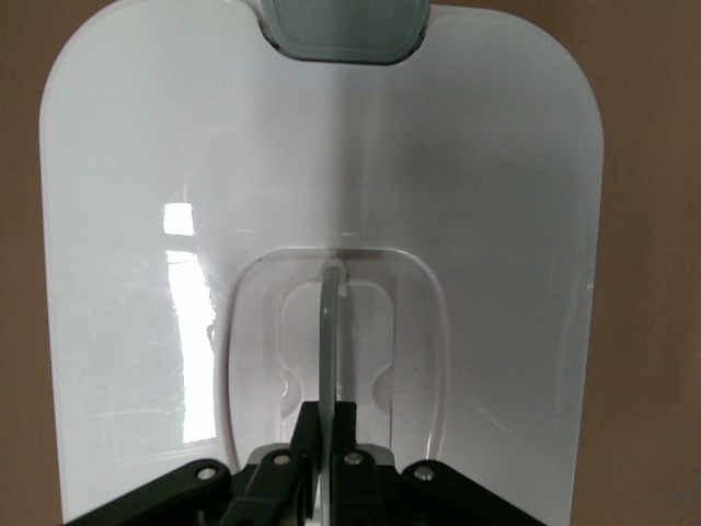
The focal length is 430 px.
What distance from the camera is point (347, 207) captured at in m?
0.18

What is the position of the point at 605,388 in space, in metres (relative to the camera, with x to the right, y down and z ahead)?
(0.219, 0.105, 0.368)

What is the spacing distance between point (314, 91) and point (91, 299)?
0.13 metres

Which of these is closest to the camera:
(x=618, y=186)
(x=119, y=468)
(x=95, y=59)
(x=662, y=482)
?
(x=95, y=59)

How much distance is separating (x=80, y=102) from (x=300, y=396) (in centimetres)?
14.9

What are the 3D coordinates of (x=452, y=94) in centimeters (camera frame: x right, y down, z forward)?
(4.2, -7.3, 17.8)

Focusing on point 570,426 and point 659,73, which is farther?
point 659,73

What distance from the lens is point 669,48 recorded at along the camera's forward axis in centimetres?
31.8

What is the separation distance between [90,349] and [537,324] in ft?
0.64

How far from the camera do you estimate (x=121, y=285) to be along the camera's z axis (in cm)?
17.5

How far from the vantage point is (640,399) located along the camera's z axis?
14.64 inches

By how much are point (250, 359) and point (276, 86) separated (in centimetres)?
11.5

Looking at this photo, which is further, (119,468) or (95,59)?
(119,468)

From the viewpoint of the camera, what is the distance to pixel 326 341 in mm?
164

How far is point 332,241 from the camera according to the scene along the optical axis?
0.596 ft

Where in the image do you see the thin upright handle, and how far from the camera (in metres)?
[332, 318], 0.167 metres

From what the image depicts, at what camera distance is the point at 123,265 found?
0.570ft

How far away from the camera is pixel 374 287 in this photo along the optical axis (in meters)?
0.19

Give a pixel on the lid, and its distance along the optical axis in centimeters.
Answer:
[493,219], 18.6 centimeters
